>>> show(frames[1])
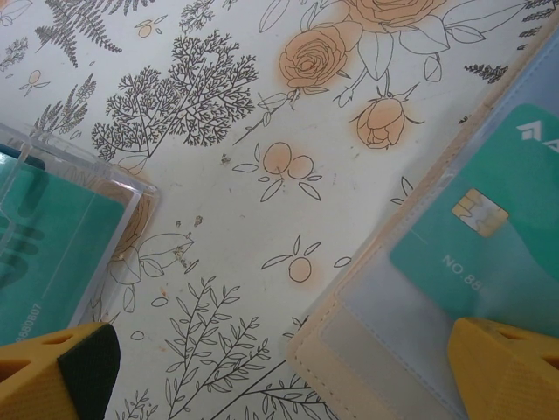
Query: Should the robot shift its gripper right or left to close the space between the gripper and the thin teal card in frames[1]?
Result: right
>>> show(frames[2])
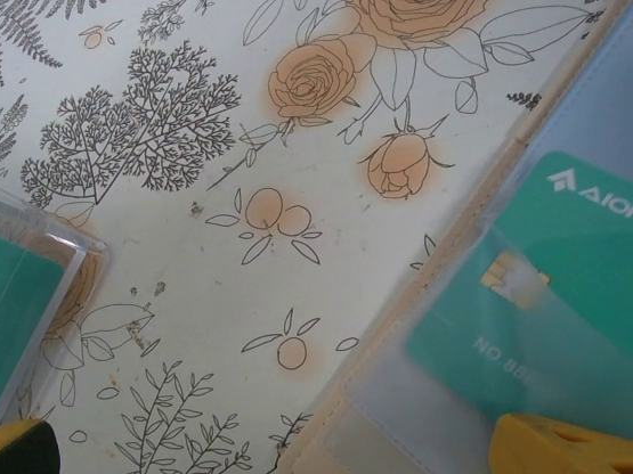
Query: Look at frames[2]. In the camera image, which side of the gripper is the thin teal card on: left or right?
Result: right
